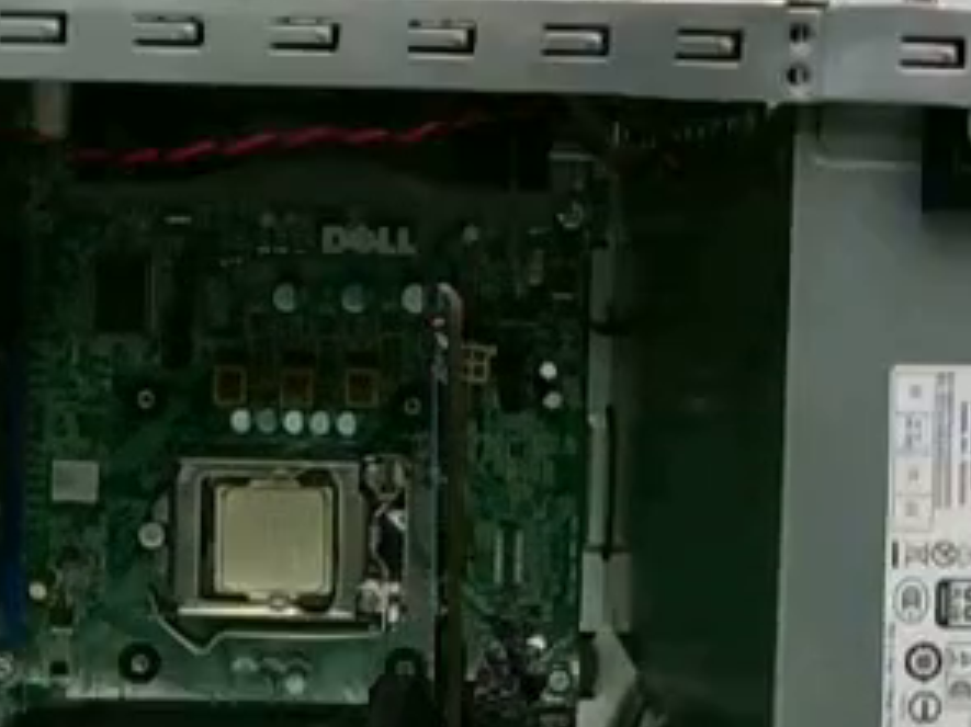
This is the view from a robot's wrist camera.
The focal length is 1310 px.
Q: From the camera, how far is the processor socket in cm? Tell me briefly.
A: The camera is separated from the processor socket by 36.3 centimeters.
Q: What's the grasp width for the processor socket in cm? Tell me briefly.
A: Measured across, the processor socket comes to 5.2 centimeters.
